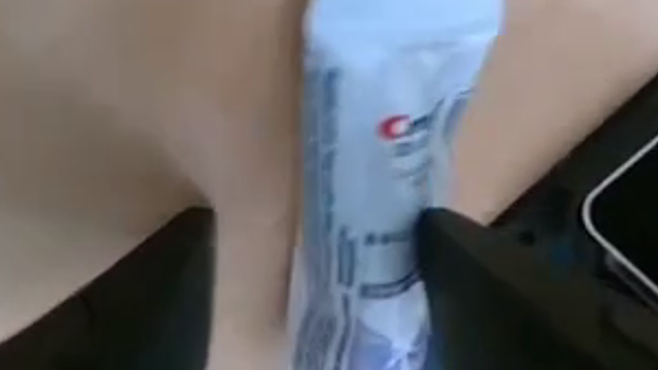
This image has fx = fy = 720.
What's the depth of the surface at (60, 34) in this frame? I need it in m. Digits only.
0.079
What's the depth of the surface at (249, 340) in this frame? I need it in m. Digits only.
0.140
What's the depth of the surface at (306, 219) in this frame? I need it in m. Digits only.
0.114
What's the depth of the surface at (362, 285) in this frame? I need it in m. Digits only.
0.115
